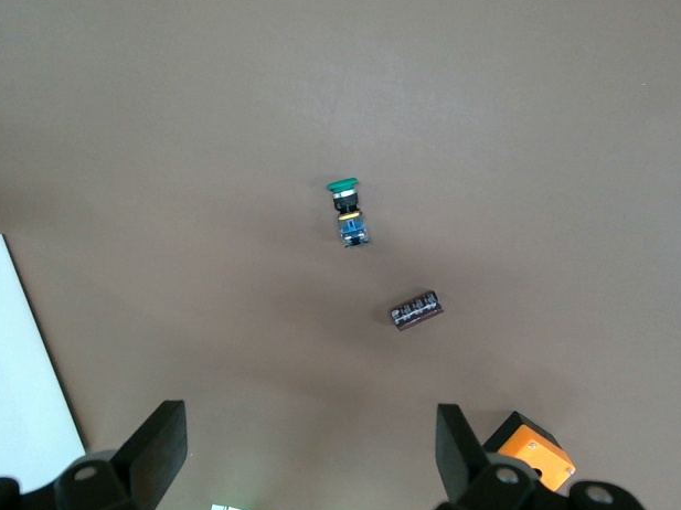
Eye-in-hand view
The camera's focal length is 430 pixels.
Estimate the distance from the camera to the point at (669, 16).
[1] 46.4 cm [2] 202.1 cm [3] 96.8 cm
1
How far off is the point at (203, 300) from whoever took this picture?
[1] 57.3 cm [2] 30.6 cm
1
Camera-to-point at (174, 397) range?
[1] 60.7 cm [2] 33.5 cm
1
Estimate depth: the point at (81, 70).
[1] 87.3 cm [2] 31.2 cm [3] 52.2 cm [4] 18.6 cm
3
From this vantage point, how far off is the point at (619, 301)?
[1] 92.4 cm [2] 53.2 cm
2
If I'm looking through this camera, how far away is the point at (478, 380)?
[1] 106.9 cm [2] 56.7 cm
2
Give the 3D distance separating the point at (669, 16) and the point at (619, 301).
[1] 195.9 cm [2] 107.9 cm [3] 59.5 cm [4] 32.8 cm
4
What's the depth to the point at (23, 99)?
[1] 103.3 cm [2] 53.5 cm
2
